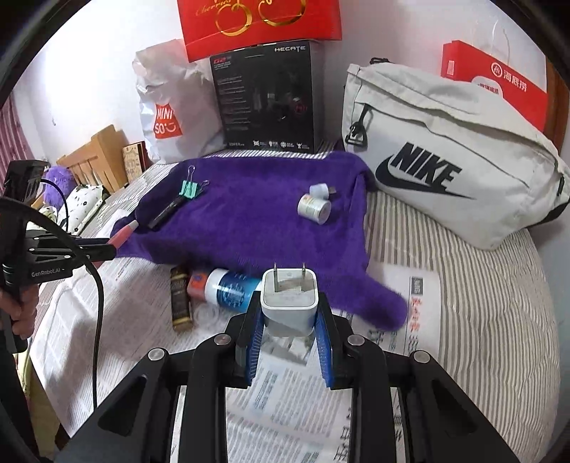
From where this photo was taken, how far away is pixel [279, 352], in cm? 17.0 cm
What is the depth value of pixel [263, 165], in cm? 34.0 cm
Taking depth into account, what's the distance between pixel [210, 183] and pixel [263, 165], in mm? 102 mm
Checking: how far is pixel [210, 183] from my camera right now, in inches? 14.1 in
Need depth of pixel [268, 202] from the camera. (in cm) 30.4 cm
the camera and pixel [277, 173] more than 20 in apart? No
